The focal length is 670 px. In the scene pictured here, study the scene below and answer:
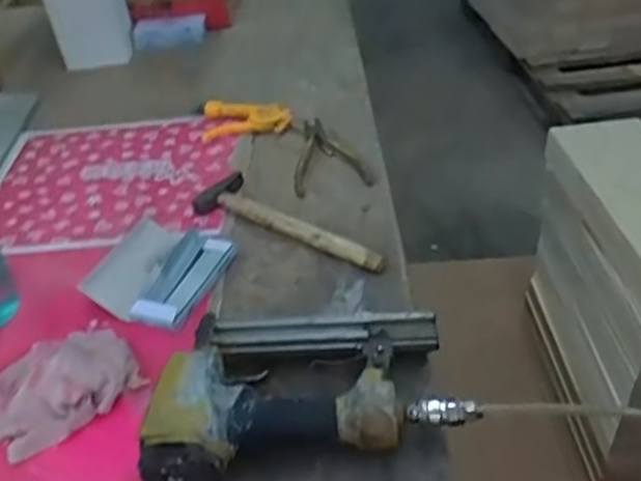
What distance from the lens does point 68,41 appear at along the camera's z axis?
112.9cm

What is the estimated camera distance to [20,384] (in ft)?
1.985

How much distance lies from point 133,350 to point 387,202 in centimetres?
32.9

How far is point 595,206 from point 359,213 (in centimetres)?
25.0

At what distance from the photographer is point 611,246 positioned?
612 millimetres

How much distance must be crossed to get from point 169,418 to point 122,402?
10.7 centimetres

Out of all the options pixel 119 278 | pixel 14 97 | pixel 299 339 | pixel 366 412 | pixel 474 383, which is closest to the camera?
pixel 366 412

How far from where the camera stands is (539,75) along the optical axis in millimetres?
2146

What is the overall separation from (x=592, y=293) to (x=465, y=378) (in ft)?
1.097

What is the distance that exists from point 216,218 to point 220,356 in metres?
0.254

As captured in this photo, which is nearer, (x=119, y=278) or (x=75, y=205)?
(x=119, y=278)

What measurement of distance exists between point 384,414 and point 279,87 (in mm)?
658

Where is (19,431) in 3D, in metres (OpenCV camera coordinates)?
(-0.258, 0.164, 0.572)

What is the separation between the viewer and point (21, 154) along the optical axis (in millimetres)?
937

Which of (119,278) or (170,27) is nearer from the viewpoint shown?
(119,278)

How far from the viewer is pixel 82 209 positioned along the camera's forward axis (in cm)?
82.8

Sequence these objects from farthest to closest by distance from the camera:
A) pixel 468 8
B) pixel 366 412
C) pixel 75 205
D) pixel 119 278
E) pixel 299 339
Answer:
1. pixel 468 8
2. pixel 75 205
3. pixel 119 278
4. pixel 299 339
5. pixel 366 412

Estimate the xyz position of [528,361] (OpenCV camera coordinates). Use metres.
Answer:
(0.293, 0.170, 0.943)

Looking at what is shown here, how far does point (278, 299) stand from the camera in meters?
0.668

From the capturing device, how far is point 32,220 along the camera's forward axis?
81.6 cm

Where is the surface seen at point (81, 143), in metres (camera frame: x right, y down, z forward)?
(-0.343, -0.139, 0.961)

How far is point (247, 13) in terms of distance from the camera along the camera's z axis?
117.3 cm

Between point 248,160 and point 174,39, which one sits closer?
point 248,160
